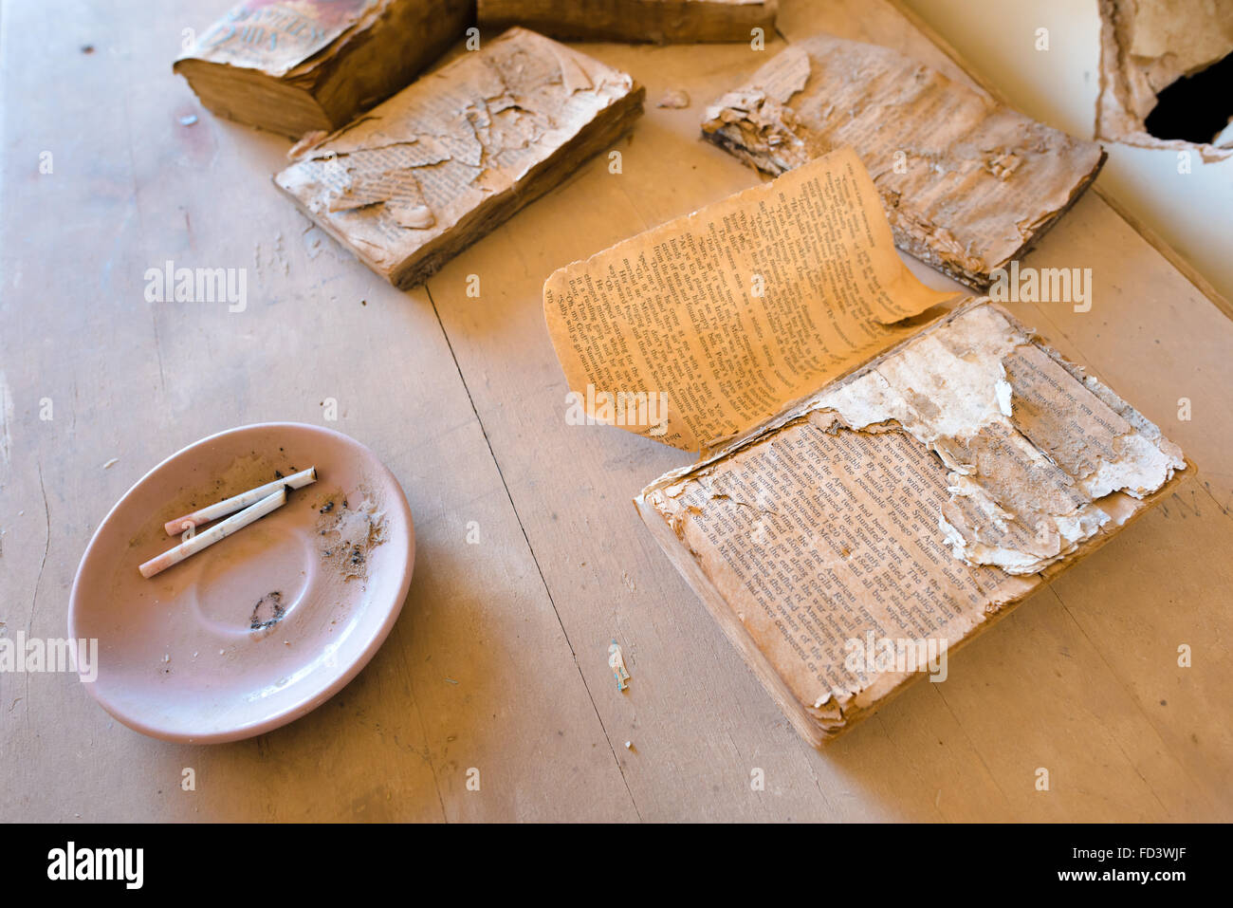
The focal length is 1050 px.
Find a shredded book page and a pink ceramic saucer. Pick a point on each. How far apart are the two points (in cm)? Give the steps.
Shredded book page: at (736, 307), depth ≈ 44.3 cm
Pink ceramic saucer: at (245, 586), depth ≈ 39.9 cm
Gap across the image ≈ 22.2 cm
Depth gap = 44.3 − 39.9 = 4.4 cm
Distance = √(gap across the image² + depth gap²) = √(22.2² + 4.4²) = 22.6 cm
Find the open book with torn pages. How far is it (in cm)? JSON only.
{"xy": [845, 435], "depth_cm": 39.2}
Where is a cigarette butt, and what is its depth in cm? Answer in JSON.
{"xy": [239, 501], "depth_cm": 40.6}
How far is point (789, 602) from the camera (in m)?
0.36
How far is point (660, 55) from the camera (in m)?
0.56
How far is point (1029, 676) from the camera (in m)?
0.38
